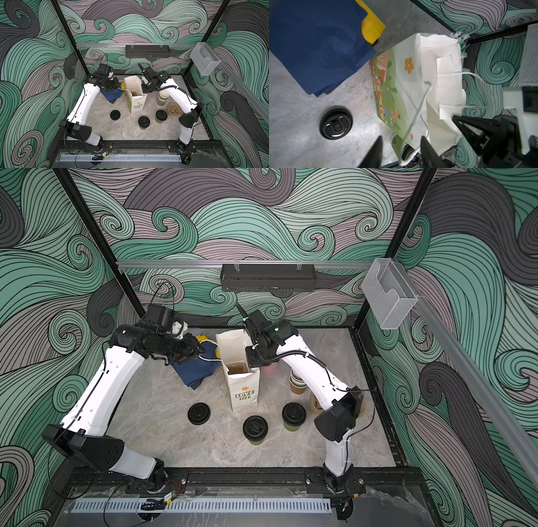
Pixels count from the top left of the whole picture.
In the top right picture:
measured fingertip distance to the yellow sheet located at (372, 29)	306 millimetres
